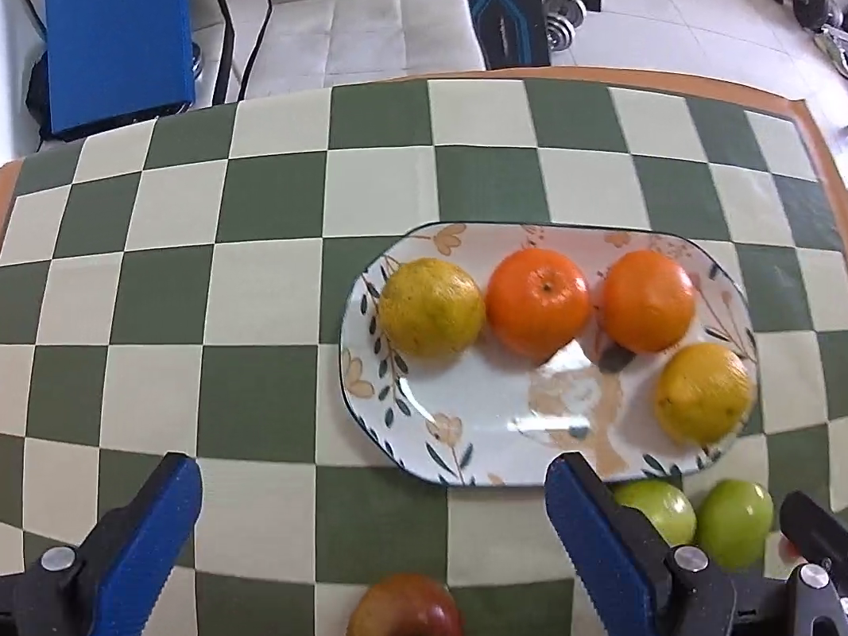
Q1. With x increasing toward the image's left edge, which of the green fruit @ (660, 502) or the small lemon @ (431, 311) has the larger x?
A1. The small lemon

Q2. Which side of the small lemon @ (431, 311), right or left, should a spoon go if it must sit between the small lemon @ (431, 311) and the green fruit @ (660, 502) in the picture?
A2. Right

